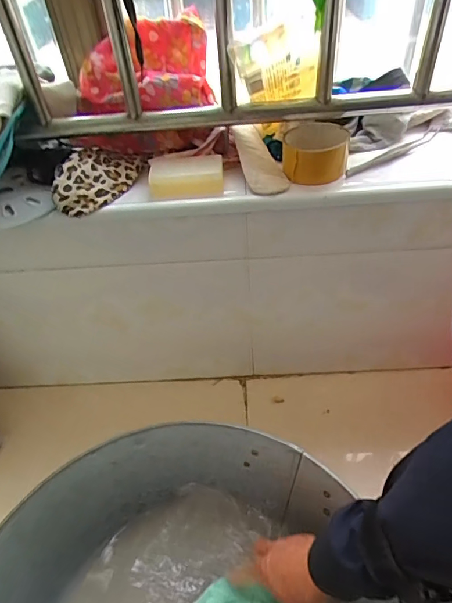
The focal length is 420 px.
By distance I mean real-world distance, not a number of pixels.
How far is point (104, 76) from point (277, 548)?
645 millimetres

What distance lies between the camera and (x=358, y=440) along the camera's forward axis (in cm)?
70.6

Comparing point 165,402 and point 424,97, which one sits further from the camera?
point 165,402

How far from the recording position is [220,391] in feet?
2.531

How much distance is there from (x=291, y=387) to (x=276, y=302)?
190mm

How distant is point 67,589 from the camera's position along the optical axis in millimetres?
565

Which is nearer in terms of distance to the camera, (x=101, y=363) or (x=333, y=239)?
(x=333, y=239)

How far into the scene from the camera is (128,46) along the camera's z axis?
0.516m

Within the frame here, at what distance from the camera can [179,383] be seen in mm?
786

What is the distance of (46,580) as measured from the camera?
0.540 meters

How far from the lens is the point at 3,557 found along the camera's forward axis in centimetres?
49.2

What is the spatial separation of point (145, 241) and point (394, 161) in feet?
1.182

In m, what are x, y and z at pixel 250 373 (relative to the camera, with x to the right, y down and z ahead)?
(0.045, 0.134, 0.787)

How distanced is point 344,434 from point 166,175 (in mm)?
505

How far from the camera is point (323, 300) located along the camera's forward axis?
67.2 centimetres

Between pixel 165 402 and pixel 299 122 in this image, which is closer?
pixel 299 122

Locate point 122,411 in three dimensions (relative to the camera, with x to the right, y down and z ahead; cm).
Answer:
(-18.3, 19.4, 74.9)

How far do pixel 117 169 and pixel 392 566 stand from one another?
552 millimetres

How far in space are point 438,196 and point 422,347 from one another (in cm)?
31.3

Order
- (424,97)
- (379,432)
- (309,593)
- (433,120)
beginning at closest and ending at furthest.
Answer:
(309,593) → (424,97) → (433,120) → (379,432)

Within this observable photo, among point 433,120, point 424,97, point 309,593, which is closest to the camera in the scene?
point 309,593

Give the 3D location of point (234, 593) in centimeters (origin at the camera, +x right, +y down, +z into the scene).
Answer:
(1.1, 36.8, 53.3)

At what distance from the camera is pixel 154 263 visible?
0.610 metres
